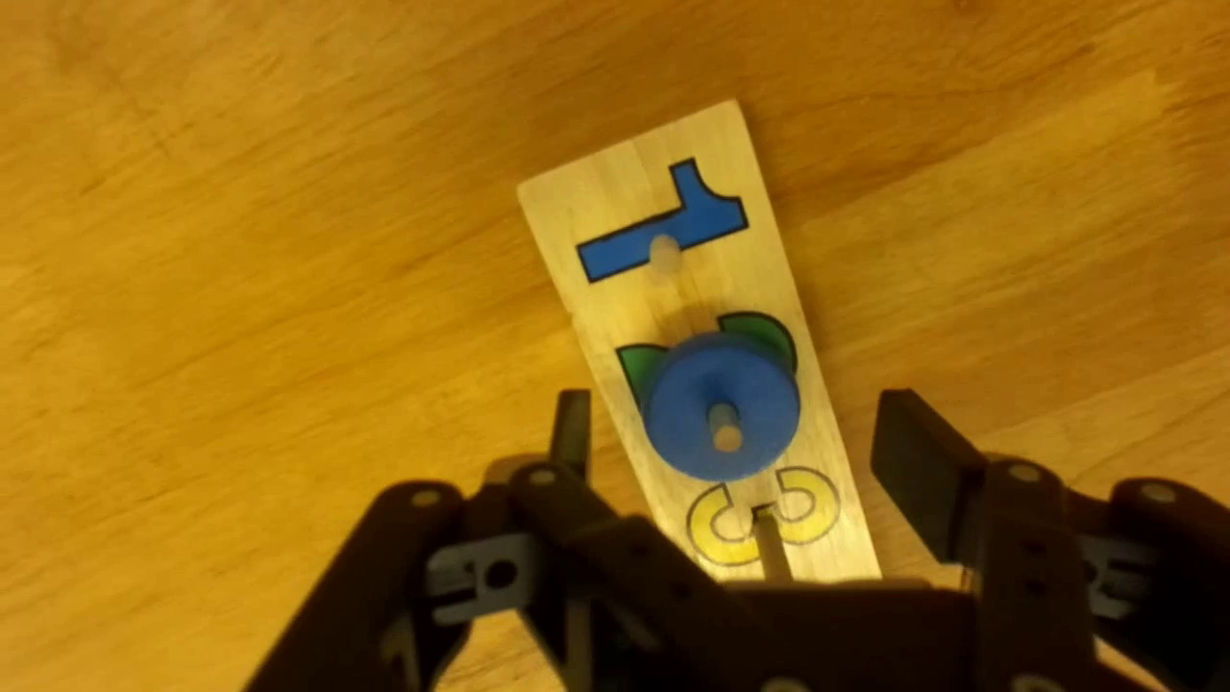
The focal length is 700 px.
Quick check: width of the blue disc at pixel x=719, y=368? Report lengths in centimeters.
3.8 centimeters.
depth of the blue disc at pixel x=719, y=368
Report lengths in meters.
0.170 meters.
